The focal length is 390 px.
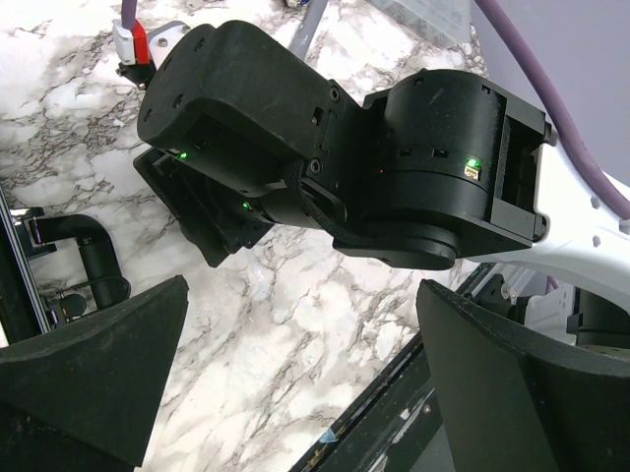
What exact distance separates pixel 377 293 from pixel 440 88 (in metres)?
0.381

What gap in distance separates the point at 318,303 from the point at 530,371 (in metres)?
0.393

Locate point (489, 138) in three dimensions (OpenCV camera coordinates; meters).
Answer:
(0.072, -0.043, 0.161)

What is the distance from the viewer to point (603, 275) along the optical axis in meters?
0.200

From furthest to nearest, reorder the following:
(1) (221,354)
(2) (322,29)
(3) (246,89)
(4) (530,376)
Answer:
(2) (322,29)
(1) (221,354)
(3) (246,89)
(4) (530,376)

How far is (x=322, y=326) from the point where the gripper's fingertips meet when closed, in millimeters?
324

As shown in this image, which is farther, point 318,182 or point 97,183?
point 97,183

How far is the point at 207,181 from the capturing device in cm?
26.0

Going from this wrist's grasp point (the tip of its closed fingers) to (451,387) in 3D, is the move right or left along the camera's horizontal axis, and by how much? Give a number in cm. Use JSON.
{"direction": "right", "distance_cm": 4.6}

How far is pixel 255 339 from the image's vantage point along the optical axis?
40.9cm

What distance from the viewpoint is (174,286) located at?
140 mm

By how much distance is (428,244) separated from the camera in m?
0.157

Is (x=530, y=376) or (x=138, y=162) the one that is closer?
(x=530, y=376)

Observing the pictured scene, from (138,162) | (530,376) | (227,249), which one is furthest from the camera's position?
(227,249)

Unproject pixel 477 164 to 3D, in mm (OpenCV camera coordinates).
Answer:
(65, -31, 156)

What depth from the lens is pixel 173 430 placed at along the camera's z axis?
13.99 inches

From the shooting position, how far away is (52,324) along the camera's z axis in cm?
26.3

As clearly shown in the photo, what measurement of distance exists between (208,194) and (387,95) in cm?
13.9

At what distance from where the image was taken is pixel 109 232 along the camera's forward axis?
0.331 meters

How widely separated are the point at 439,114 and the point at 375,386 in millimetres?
430

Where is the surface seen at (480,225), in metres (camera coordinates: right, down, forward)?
(0.064, -0.006, 0.151)

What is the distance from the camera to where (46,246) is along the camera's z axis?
0.270 meters

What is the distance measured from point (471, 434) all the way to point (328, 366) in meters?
0.380

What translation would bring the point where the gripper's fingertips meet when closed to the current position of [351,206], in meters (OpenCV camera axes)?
(0.023, -0.035, 0.034)

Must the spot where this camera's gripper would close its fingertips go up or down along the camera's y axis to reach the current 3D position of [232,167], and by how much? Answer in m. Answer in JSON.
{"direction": "up", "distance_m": 0.052}

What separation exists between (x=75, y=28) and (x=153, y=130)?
0.250 metres

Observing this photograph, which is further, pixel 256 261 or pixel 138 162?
pixel 256 261
